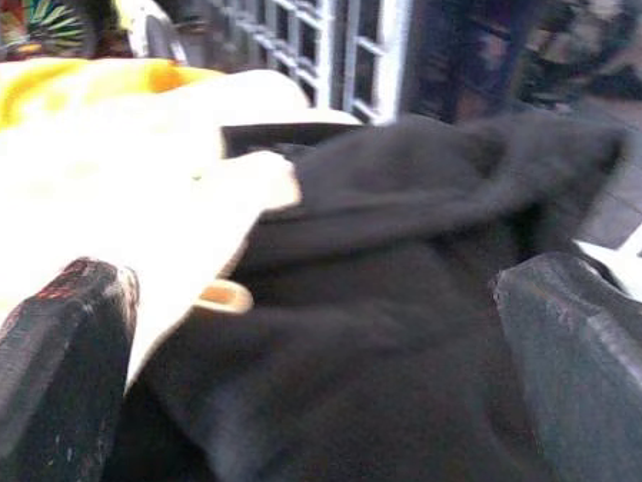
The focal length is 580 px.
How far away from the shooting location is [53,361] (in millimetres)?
66

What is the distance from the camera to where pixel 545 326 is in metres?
0.086

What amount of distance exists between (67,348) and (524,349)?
0.226 feet

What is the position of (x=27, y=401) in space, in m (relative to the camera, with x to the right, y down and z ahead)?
(-0.032, 0.017, 0.061)

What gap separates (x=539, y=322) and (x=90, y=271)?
6.8cm

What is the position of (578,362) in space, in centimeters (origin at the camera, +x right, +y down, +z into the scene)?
(3.3, 1.6, 7.8)

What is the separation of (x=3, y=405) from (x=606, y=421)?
2.73 inches

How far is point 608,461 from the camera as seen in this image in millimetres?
73

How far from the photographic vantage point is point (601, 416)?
0.242ft

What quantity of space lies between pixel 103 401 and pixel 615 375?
0.218 ft

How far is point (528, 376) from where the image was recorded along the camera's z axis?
9.5cm

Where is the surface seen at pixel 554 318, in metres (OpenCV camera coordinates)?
(0.033, 0.011, 0.084)

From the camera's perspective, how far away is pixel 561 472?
85 mm

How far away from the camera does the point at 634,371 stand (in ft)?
0.224

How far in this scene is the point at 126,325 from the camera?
9.1cm

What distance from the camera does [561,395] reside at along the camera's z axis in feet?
0.273

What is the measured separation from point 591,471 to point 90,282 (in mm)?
72
